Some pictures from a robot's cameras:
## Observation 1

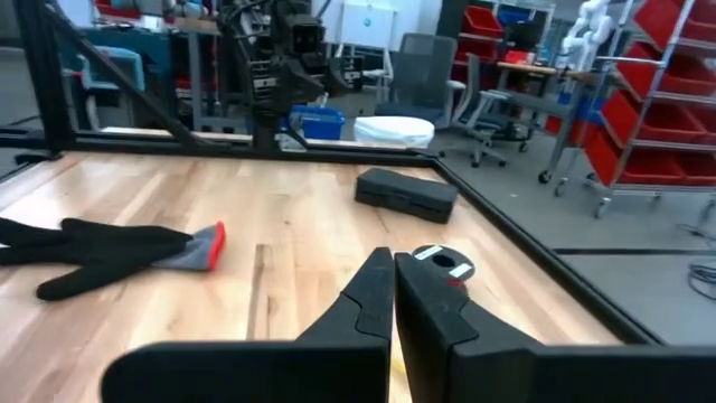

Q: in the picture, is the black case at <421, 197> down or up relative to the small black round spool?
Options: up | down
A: up
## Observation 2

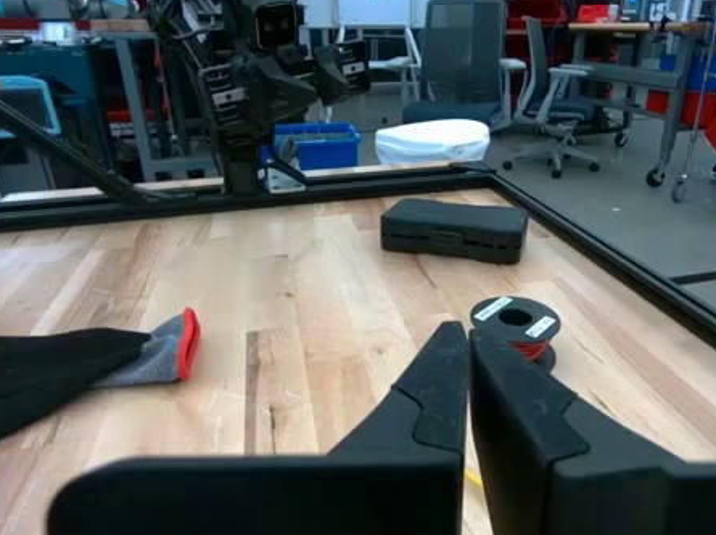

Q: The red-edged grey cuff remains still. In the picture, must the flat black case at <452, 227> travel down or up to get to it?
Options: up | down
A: down
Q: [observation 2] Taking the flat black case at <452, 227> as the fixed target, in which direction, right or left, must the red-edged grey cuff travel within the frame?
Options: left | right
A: right
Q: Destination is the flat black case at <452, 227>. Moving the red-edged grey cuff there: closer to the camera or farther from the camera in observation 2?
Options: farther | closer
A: farther
